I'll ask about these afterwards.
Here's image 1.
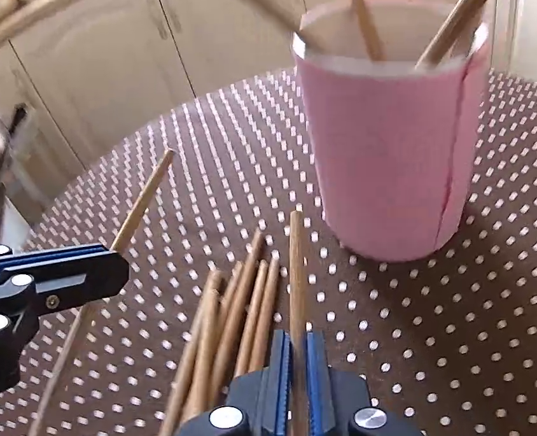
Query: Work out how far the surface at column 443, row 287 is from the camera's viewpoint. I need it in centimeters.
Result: 22.9 centimetres
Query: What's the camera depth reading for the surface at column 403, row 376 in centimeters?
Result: 20.4 centimetres
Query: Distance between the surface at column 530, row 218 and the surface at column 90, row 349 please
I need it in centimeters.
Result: 33.3 centimetres
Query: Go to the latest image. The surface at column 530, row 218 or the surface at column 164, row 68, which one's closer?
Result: The surface at column 530, row 218
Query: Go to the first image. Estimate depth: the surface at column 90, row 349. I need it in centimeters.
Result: 26.4 centimetres
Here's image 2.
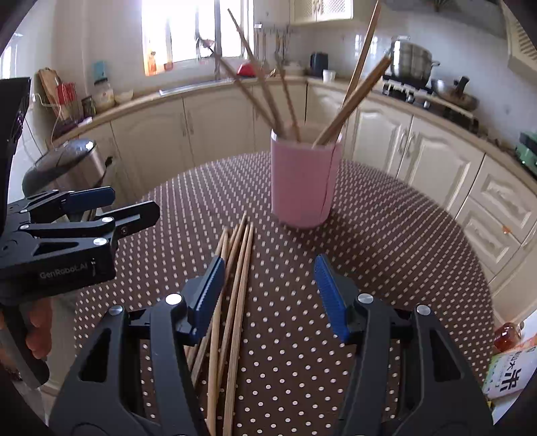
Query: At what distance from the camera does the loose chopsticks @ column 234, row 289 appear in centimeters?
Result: 20.8 centimetres
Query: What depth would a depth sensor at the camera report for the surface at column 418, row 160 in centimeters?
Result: 87.4 centimetres
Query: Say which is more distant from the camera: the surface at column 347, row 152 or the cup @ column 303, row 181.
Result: The surface at column 347, row 152
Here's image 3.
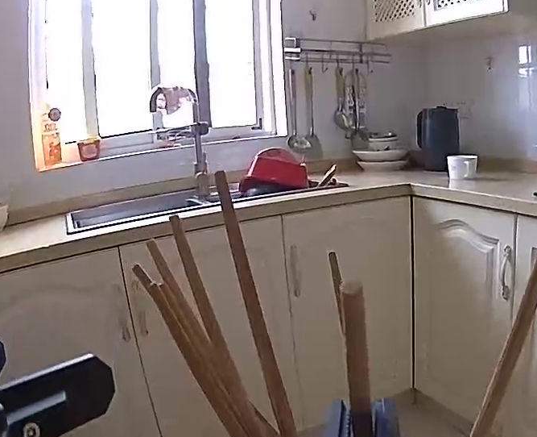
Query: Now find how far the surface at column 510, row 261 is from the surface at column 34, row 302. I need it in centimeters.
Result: 124.0 centimetres
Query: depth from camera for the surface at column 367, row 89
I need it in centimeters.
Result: 214.3 centimetres
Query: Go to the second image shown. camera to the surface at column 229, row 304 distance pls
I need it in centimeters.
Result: 19.5 centimetres
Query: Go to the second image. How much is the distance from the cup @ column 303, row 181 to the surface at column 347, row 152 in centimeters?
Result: 127.9 centimetres
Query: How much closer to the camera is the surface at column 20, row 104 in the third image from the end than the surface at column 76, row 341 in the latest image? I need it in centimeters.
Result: 18.4 centimetres
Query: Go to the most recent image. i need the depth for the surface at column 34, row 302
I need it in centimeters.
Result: 111.8 centimetres
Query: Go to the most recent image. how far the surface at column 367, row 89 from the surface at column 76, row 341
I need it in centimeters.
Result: 159.4 centimetres
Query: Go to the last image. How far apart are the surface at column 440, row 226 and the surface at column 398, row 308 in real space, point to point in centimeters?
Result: 31.0 centimetres
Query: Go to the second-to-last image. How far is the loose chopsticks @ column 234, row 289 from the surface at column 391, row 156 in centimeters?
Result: 117.3 centimetres
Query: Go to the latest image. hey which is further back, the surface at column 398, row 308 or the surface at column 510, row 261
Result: The surface at column 398, row 308
